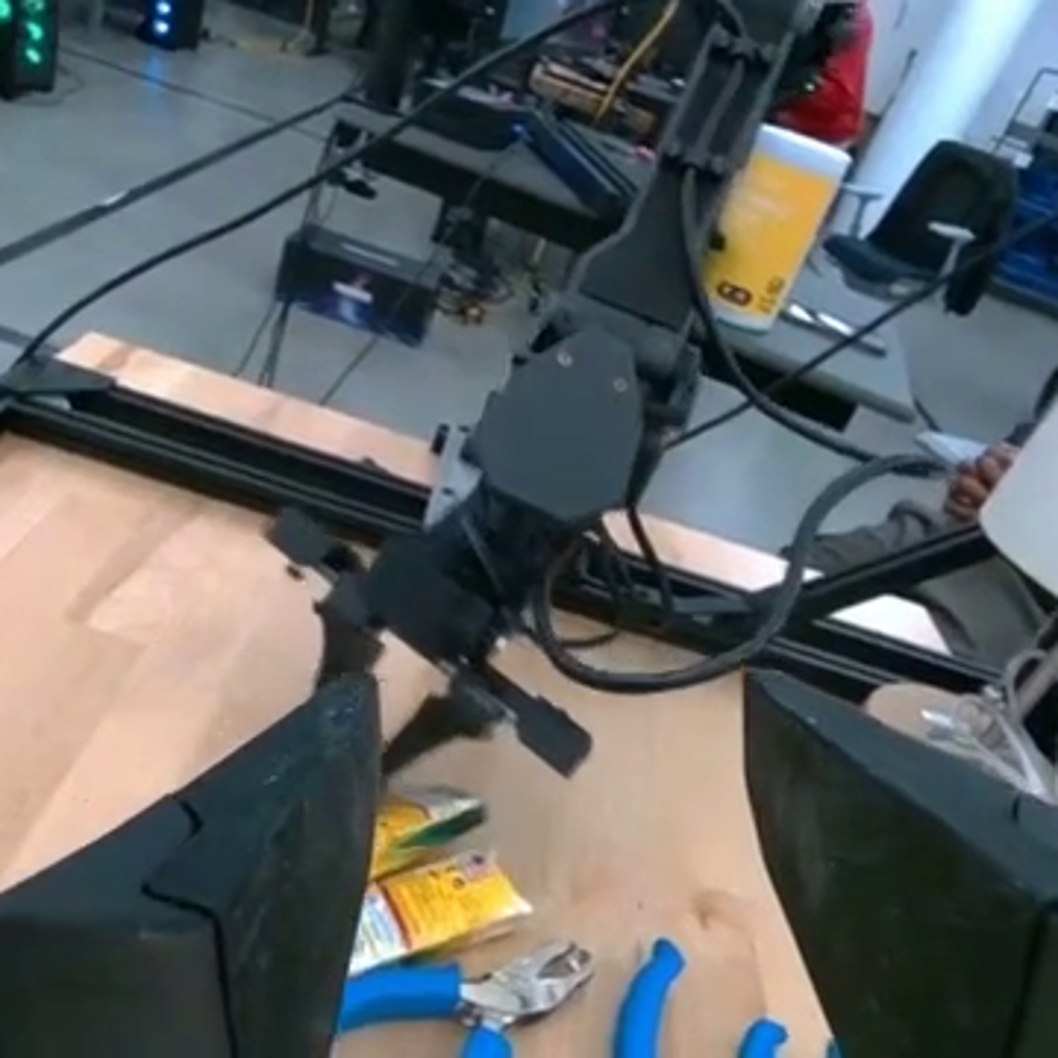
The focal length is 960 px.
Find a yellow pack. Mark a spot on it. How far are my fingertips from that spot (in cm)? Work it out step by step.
Where the fingertips would meet: at (554, 705), depth ≈ 11.0 cm
Yellow pack: at (442, 906), depth ≈ 39.4 cm
Forward = object depth − fingertip depth = 39.4 − 11.0 = 28.4 cm
Right of the fingertips ≈ -2.0 cm
Down from the fingertips ≈ 13.3 cm
Distance = √(forward² + right² + down²) = √(28.4² + (-2.0)² + 13.3²) = 31.4 cm
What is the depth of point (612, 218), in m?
1.099
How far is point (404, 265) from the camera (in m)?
3.216
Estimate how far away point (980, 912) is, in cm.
6.4
